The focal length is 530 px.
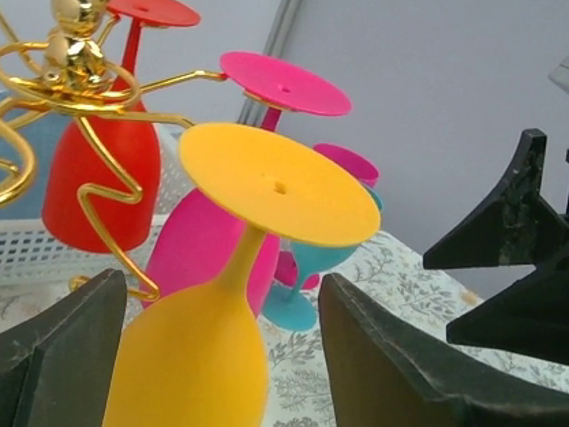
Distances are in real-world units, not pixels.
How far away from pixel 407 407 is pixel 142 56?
0.80m

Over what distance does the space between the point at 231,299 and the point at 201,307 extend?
1.2 centimetres

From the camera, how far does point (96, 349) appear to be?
12.0cm

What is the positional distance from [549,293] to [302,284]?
13.05 inches

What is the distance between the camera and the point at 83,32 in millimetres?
213

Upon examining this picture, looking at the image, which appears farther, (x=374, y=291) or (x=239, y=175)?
(x=374, y=291)

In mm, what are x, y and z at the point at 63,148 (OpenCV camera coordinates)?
(-150, -45, 348)

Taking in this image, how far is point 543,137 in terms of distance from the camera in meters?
0.38

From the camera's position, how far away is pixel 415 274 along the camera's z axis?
0.81 metres

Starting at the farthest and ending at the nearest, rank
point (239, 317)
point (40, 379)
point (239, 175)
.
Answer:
point (239, 317) → point (239, 175) → point (40, 379)

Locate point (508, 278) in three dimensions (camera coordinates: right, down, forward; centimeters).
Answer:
(33.6, 9.9, 83.7)

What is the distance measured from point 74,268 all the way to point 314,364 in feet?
0.88

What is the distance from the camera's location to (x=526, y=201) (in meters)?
0.39

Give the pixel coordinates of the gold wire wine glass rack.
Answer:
[68,60]

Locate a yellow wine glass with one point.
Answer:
(186, 415)

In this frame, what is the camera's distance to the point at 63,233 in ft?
1.17

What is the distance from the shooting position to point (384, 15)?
892 mm

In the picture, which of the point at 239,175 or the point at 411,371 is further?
the point at 239,175

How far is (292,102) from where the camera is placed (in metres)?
0.27
